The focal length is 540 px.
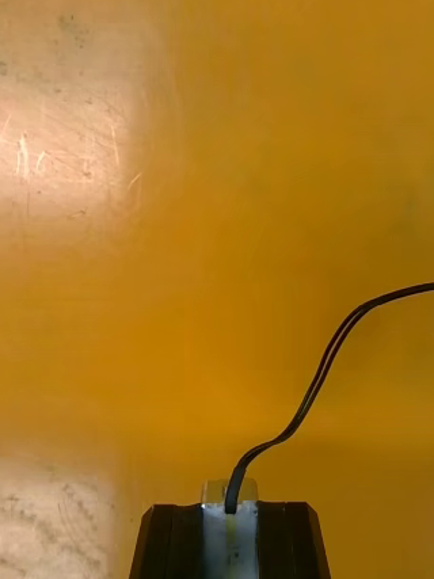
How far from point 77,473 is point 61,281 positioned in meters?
0.050

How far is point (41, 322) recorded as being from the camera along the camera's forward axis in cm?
13.0

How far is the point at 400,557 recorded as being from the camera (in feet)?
0.466

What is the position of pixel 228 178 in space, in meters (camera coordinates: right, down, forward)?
(0.003, -0.026, 0.123)

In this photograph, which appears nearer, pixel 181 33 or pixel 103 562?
pixel 181 33

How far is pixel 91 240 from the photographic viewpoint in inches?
4.97

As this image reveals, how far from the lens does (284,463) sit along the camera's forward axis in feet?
0.449

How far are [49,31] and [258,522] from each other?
11.2cm

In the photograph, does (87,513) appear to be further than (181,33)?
Yes

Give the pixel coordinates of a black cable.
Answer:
(341,335)

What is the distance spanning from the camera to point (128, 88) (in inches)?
4.71

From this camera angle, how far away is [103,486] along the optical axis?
0.456 feet

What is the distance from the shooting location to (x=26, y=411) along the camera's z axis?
0.135 meters

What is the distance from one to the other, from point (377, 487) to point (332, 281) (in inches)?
2.20

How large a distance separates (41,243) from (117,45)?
4.9cm

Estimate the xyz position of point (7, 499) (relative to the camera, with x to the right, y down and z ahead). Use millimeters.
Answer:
(-54, 54, 140)

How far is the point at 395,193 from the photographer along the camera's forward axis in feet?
0.405
